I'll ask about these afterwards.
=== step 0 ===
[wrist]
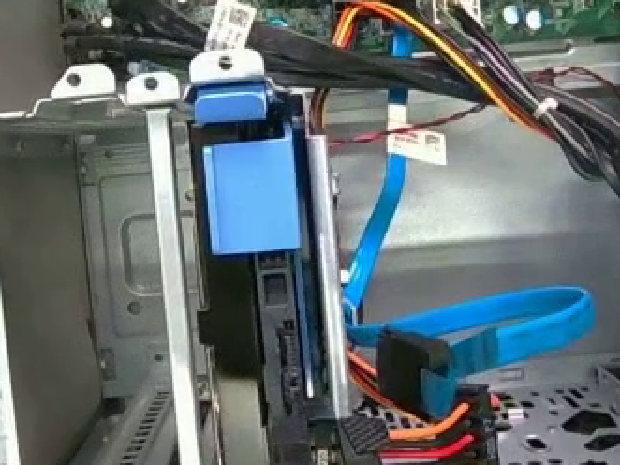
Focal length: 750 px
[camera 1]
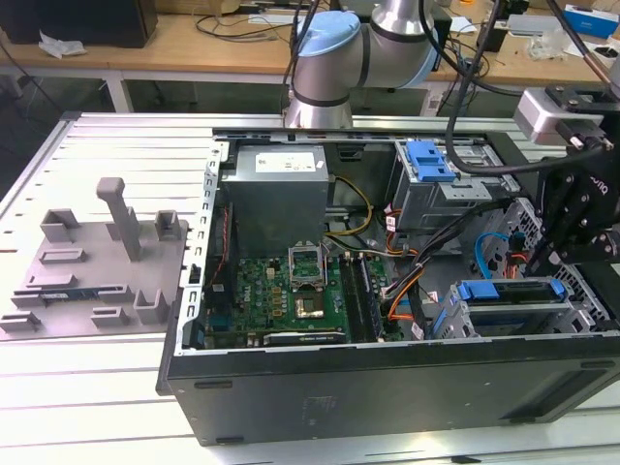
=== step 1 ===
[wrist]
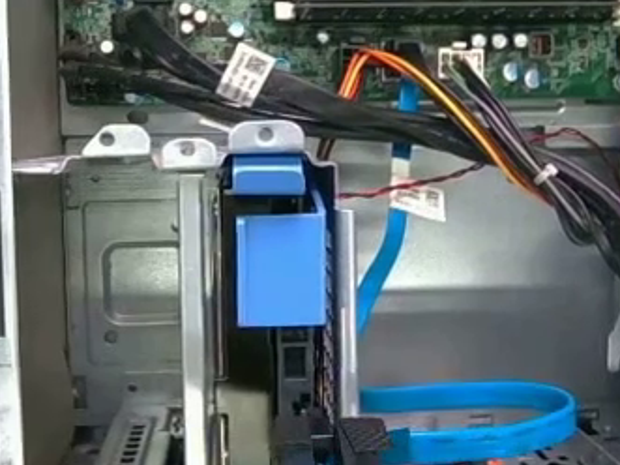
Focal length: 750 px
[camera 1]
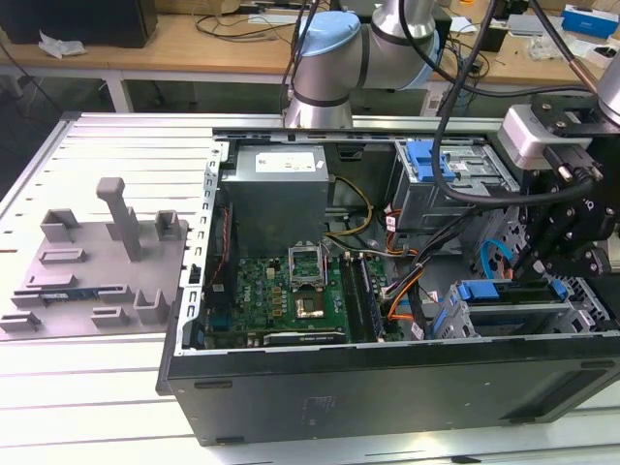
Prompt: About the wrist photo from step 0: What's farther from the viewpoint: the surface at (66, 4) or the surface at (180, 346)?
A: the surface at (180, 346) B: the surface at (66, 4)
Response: B

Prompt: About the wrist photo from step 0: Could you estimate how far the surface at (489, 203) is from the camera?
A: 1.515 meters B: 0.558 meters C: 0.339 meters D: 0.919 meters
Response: C

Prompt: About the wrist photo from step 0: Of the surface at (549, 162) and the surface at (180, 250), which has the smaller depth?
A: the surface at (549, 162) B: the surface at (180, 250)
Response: B

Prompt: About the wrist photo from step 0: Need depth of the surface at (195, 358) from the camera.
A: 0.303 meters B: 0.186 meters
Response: B

